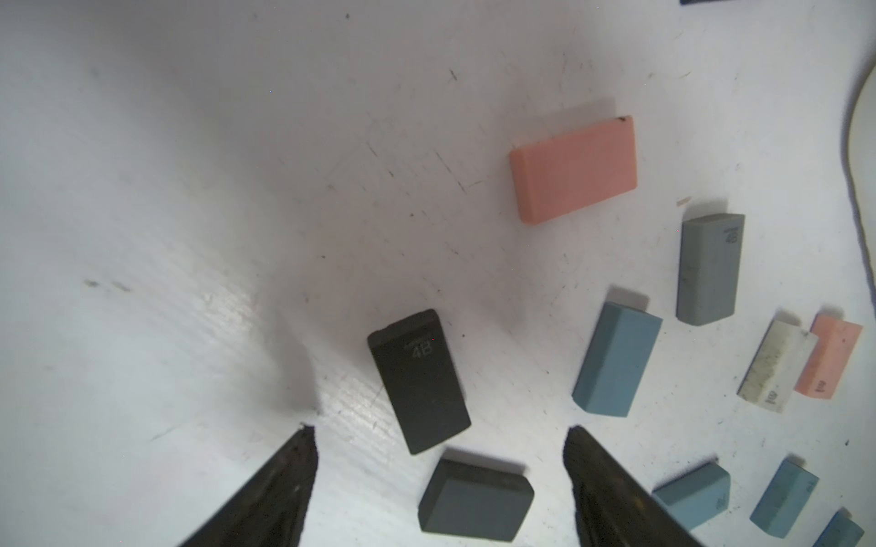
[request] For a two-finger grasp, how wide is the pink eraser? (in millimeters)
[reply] The breadth of the pink eraser is about 25 millimetres.
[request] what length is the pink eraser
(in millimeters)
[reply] The longest measurement of the pink eraser is around 46 millimetres.
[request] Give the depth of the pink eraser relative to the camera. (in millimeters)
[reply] By my estimate, the pink eraser is 105 millimetres from the camera.
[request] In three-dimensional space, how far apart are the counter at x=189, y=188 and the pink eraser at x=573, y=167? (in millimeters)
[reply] The real-world distance between the counter and the pink eraser is approximately 118 millimetres.
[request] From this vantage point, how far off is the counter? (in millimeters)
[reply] Measured from the camera, the counter is 86 millimetres away.
